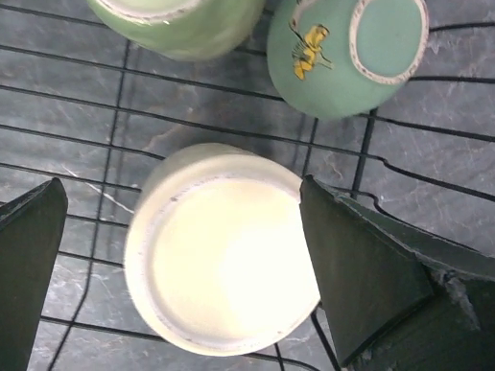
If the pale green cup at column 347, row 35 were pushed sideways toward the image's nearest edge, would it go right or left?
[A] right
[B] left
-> A
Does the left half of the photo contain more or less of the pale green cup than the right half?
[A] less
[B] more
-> A
